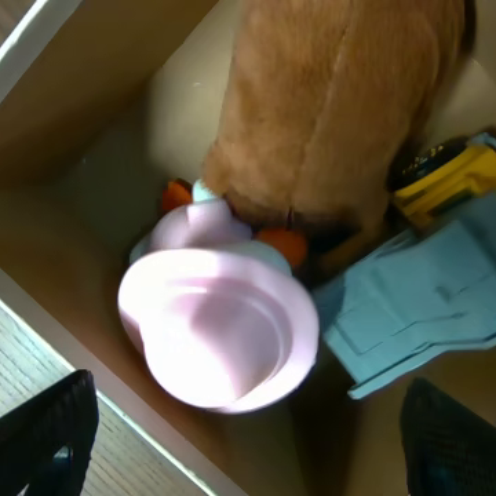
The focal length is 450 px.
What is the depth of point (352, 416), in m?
0.210
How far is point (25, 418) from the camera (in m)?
0.069
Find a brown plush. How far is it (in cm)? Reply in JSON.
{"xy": [343, 62], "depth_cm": 12.7}
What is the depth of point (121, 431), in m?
0.254
